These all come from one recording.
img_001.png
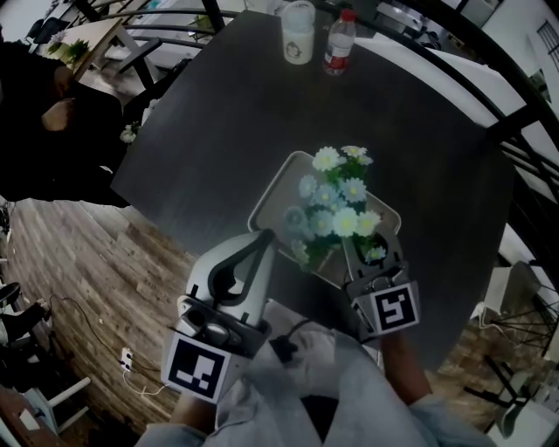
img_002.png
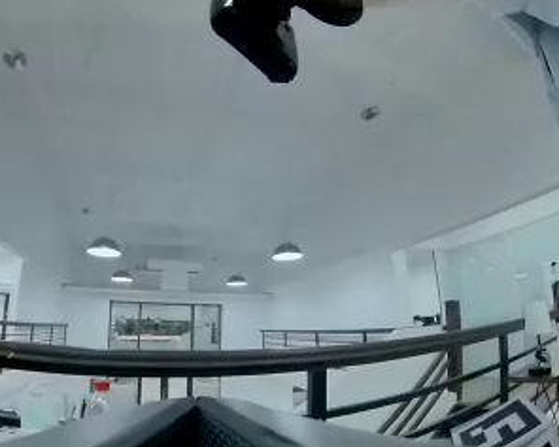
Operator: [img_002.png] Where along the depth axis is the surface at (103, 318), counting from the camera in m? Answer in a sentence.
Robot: Looking through the camera, the surface at (103, 318) is about 5.80m away.
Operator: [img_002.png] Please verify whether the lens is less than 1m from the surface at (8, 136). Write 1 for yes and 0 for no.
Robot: 0
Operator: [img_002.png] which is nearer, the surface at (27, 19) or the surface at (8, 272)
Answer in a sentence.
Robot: Between the surface at (27, 19) and the surface at (8, 272), the one that comes first in depth is the surface at (27, 19).
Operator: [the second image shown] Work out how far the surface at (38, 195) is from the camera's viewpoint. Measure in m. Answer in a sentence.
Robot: The surface at (38, 195) has a depth from the camera of 3.67m.
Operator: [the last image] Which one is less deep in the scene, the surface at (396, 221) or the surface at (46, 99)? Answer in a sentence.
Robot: Of the surface at (396, 221) and the surface at (46, 99), the one in front from the camera's view is the surface at (46, 99).
